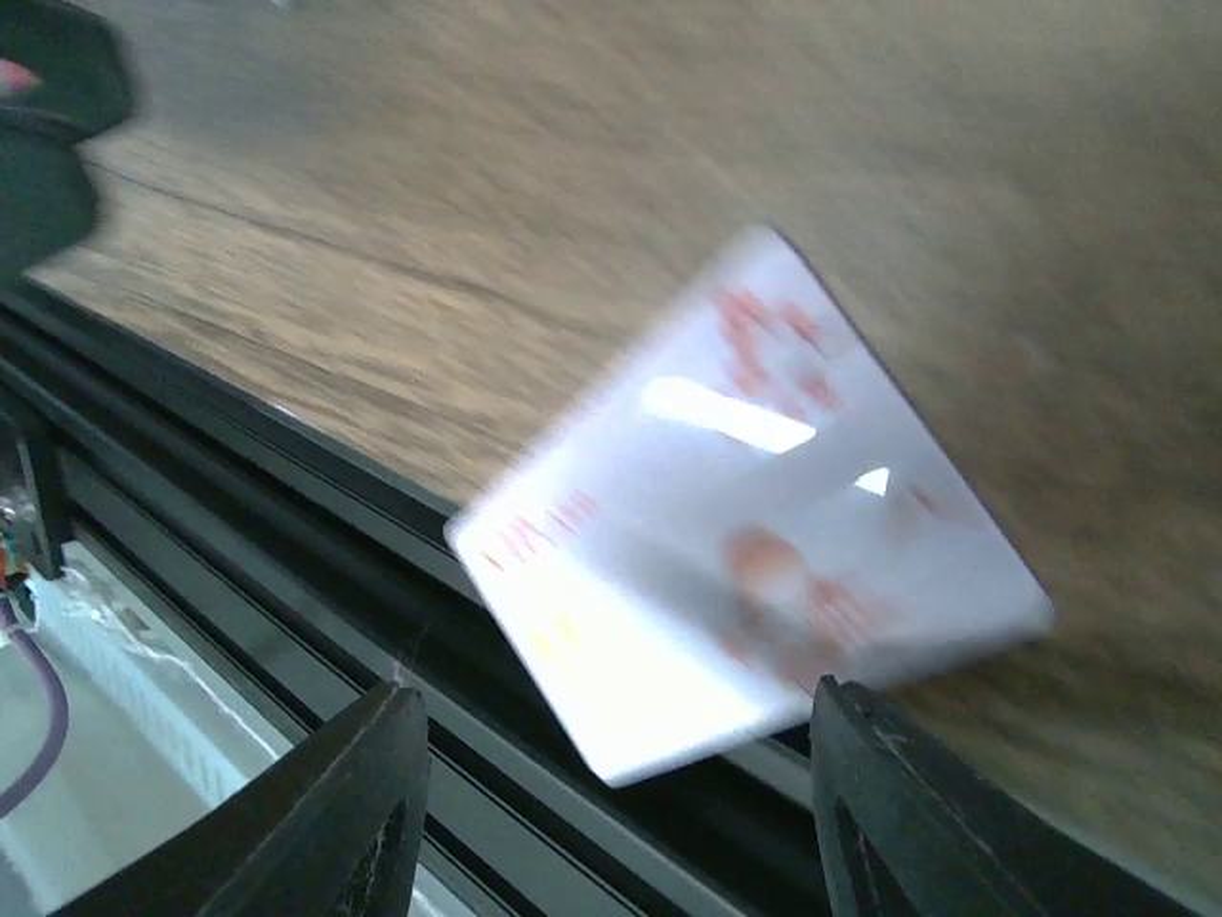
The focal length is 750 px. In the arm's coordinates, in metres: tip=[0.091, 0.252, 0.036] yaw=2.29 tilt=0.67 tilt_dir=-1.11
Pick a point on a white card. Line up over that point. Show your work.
White card: pixel (739, 526)
Going straight down, the gripper lands at: (710, 654)
Gap right in the image ≈ 0.004 m
Gap up in the image ≈ 0.022 m
Image right, in the arm's axes = (cos(yaw), sin(yaw)) = (cos(2.29), sin(2.29)) = (-0.659, 0.752)
Image up, in the arm's axes = (-sin(yaw), cos(yaw)) = (-0.752, -0.659)
Move = gap right × image right + gap up × image up = 0.004 × (-0.659, 0.752) + 0.022 × (-0.752, -0.659) = (-0.019, -0.011) m
Goal = tip + move = (0.091, 0.252) + (-0.019, -0.011) = (0.072, 0.241) m
Distance to move = √((-0.019)² + (-0.011)²) = 0.022 m
Lined up already (within 0.02 m)? 0.022 ≥ 0.02, so no
